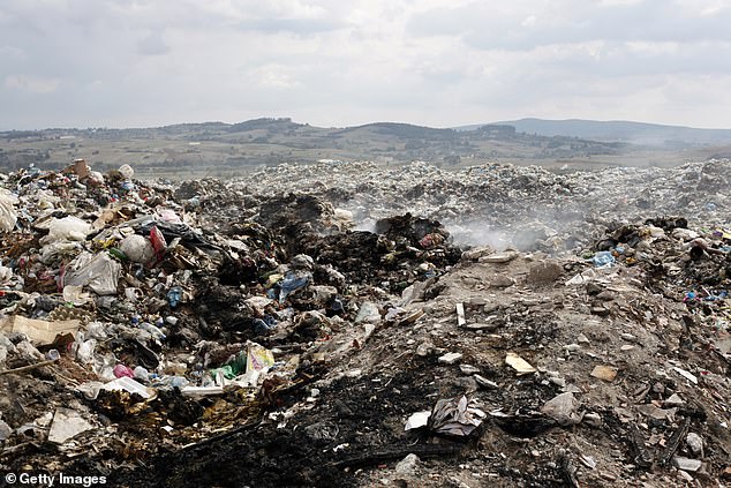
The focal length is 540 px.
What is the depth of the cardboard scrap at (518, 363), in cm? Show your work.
Edge pixels: (506, 353), (531, 374)
Real size ≈ 22.8 cm
Apparent size = √((531 − 506)² + (374 − 353)²) = 33 px
Depth = focal length × real size / apparent size = 540 × 22.8 / 33 = 373.1 cm
